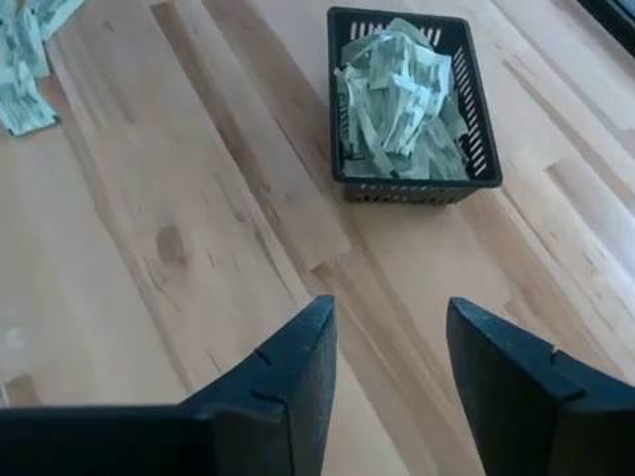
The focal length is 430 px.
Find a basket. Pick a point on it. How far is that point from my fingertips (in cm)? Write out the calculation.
Where the fingertips would meet: at (399, 312), depth ≈ 10.9 cm
Basket: at (353, 24), depth ≈ 32.8 cm
Forward = object depth − fingertip depth = 32.8 − 10.9 = 21.9 cm
Right of the fingertips ≈ -1.3 cm
Down from the fingertips ≈ -18.2 cm
Straight-line distance = √(forward² + right² + down²) = √(21.9² + (-1.3)² + (-18.2)²) = 28.5 cm
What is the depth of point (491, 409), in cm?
8.0
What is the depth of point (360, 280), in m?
0.30
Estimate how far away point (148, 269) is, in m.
0.28
